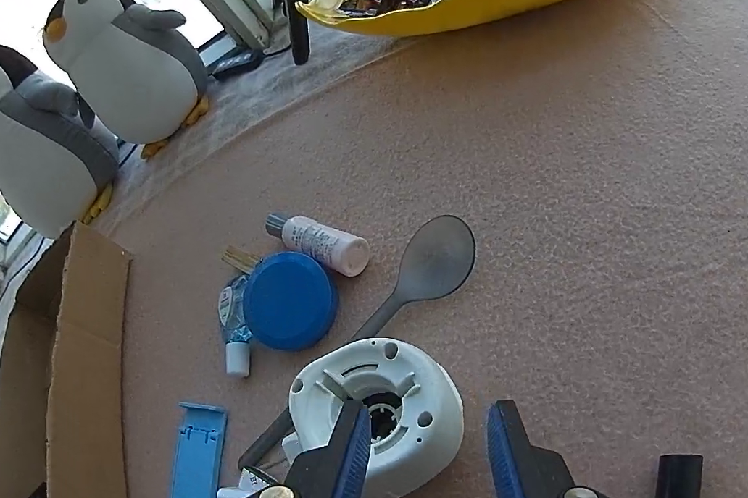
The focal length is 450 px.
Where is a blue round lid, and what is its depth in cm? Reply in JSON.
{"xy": [290, 296], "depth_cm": 21.1}
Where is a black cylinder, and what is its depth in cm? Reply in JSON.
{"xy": [680, 473], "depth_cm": 12.4}
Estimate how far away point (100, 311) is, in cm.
27.0
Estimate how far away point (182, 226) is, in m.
0.312
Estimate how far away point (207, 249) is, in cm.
28.5
